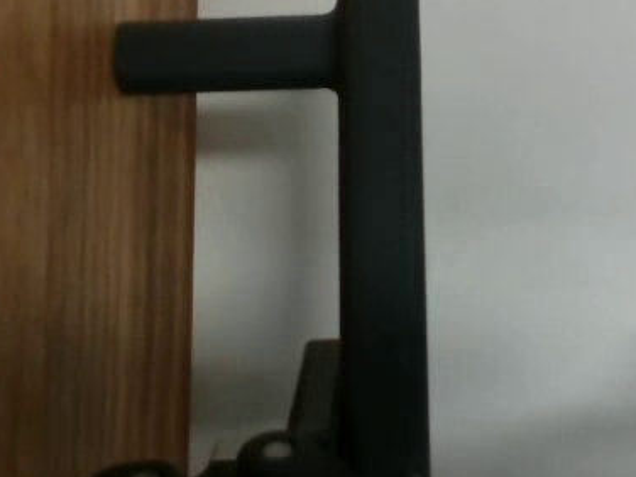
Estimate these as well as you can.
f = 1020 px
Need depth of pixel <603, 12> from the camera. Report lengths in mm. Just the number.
205
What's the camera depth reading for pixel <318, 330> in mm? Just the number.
197
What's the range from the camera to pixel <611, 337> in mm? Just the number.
198
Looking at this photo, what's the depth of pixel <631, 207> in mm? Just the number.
200
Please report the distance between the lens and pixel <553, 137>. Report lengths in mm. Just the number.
203
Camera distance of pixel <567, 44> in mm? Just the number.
205
